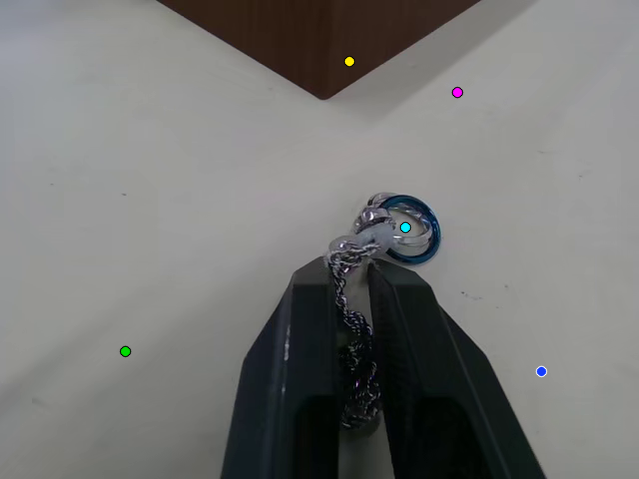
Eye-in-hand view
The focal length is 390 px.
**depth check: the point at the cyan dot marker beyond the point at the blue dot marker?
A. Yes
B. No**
A

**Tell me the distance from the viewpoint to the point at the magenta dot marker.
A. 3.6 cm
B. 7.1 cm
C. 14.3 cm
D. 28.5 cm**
C

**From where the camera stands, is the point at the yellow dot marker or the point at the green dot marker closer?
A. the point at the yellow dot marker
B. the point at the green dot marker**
B

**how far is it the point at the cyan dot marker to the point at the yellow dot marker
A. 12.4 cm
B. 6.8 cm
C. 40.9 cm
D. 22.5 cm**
B

